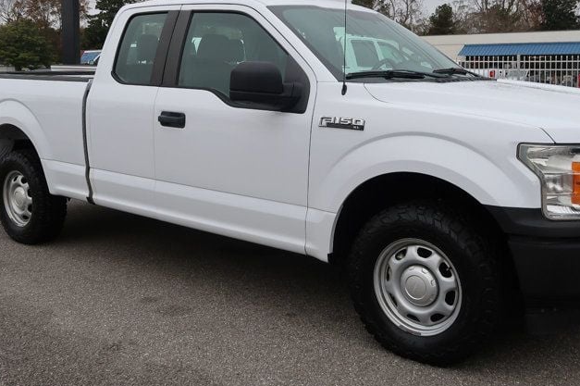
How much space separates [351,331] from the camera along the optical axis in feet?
12.9

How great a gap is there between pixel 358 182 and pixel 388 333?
2.61 ft

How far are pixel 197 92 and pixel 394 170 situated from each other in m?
1.53

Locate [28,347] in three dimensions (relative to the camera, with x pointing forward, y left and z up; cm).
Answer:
(376, 141, -83)

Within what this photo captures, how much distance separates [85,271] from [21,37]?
216 feet

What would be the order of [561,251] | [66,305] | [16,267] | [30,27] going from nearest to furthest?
[561,251] < [66,305] < [16,267] < [30,27]

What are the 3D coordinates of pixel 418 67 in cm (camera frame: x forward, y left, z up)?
(418, -80, 78)

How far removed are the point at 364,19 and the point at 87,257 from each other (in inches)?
111

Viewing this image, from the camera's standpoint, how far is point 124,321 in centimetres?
412

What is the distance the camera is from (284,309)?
14.0 ft

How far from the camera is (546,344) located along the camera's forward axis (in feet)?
12.2

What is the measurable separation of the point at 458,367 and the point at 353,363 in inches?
20.7

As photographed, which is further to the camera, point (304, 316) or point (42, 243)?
point (42, 243)

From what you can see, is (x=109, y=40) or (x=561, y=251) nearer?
(x=561, y=251)

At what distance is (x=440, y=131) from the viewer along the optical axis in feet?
10.6

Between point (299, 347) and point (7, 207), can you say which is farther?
point (7, 207)

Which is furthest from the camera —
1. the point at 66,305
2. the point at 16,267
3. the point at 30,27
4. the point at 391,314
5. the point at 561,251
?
the point at 30,27

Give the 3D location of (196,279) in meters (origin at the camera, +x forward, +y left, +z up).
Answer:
(4.87, 0.66, -0.61)

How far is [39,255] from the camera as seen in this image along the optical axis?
5511 mm

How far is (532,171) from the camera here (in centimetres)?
300

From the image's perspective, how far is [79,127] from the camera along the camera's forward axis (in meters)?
5.02

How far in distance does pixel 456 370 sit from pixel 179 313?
5.61 feet

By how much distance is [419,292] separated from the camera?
11.3ft
